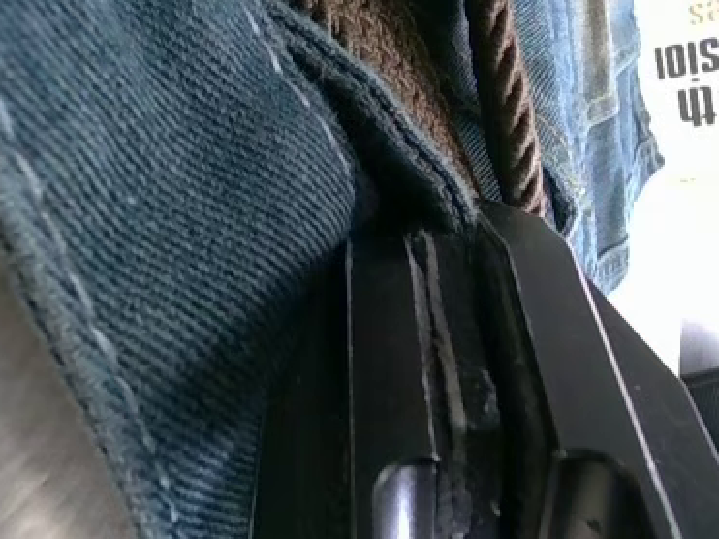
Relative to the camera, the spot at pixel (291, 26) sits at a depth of 8.4 cm.
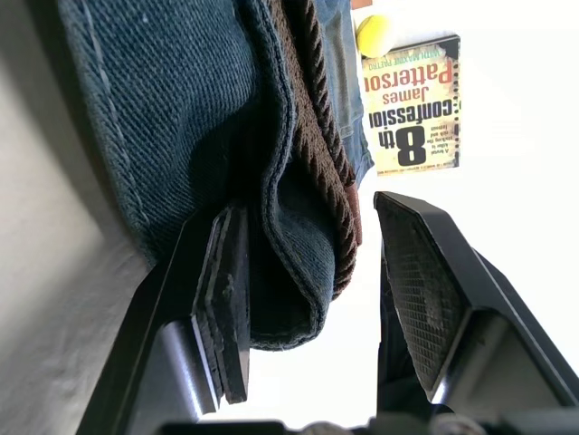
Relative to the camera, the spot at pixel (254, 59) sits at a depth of 8.9 cm.
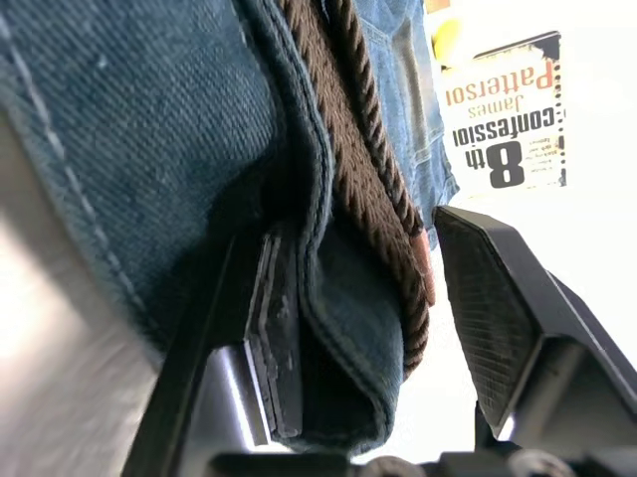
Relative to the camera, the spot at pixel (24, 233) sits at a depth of 6.3 cm.
